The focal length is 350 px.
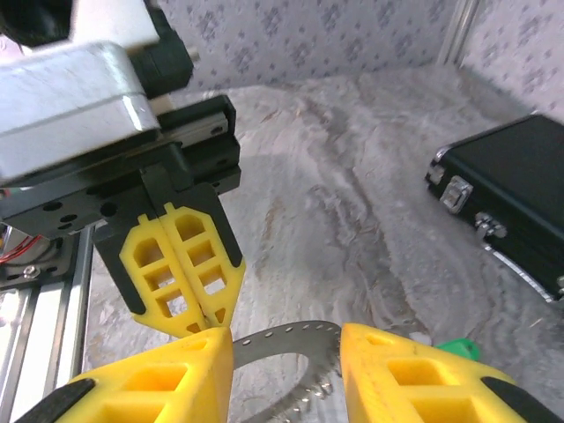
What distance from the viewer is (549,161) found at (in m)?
0.391

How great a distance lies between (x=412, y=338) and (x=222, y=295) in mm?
232

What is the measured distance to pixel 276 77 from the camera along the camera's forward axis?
2.282ft

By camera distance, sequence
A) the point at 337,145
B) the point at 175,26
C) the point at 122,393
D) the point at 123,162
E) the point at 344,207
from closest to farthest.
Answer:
the point at 122,393
the point at 123,162
the point at 344,207
the point at 337,145
the point at 175,26

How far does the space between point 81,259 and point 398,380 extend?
38.1 cm

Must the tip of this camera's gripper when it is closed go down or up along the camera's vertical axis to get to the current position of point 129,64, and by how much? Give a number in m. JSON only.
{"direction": "up", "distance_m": 0.073}

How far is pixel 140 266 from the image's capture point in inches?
5.53

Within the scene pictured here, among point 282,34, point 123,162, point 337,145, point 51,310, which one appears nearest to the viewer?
point 123,162

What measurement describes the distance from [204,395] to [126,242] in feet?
0.292

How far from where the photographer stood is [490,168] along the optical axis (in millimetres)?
379

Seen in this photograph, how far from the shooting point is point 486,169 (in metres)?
0.378

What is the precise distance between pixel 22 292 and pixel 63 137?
0.344 meters

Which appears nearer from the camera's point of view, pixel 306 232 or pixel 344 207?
pixel 306 232

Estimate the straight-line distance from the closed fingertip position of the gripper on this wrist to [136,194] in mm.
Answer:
92

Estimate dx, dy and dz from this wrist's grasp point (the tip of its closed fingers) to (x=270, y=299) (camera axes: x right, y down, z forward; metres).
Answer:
(-0.013, 0.050, 0.245)

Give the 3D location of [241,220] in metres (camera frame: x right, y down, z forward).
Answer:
(-0.050, 0.011, 0.410)

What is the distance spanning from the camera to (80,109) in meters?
0.081

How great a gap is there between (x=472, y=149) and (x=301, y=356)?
1.010ft

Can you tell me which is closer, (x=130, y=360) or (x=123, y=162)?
(x=130, y=360)

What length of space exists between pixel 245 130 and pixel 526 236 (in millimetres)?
395

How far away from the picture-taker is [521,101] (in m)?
0.636

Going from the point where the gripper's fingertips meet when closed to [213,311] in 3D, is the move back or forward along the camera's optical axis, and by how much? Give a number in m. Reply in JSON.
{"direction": "forward", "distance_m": 0.054}

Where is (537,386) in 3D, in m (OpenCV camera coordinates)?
(0.213, 0.146, 0.286)

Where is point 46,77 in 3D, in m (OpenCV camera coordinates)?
(-0.054, -0.031, 0.078)

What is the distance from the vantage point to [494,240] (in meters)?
0.371

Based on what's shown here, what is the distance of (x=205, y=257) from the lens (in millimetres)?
152

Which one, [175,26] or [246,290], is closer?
[246,290]
